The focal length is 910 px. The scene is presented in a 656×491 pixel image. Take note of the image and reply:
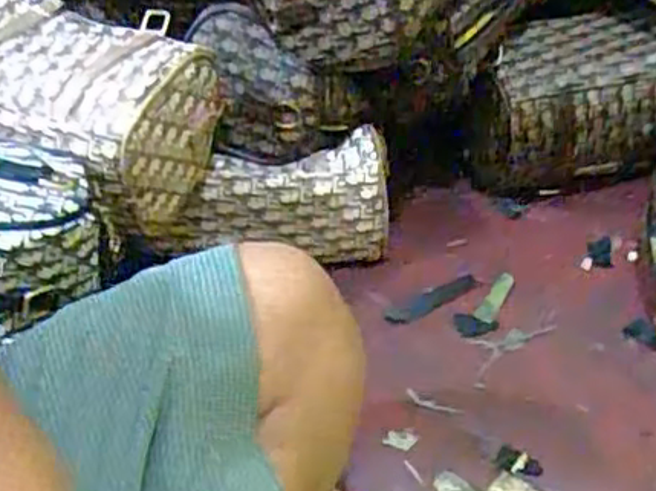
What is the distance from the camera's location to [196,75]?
2.335ft

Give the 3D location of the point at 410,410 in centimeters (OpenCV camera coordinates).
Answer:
(6.6, 13.2, 72.2)

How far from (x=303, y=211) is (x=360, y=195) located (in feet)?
0.167

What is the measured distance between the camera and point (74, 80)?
0.681 m

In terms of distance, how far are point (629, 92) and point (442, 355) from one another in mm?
314

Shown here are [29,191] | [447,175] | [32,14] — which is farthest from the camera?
[447,175]

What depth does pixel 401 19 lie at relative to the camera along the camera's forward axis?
685mm

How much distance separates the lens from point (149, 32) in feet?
2.487

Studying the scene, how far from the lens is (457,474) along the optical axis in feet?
2.225

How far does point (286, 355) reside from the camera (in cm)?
49.3

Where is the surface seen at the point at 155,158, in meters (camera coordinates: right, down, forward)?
(-0.129, -0.065, 0.674)

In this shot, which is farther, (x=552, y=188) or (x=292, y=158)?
(x=552, y=188)

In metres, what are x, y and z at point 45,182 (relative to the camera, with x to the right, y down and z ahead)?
(-0.184, -0.041, 0.589)

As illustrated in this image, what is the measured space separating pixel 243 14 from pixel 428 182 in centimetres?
23.3

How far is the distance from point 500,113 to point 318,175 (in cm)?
18.5

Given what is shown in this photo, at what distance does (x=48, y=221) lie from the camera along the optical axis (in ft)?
1.851

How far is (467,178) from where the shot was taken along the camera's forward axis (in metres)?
0.872

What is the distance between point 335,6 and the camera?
2.309ft

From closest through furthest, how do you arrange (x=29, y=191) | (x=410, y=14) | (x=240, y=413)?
1. (x=240, y=413)
2. (x=29, y=191)
3. (x=410, y=14)

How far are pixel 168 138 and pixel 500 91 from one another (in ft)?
1.038

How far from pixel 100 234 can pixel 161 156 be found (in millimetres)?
101

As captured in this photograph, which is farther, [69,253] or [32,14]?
[32,14]

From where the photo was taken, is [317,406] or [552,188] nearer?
[317,406]
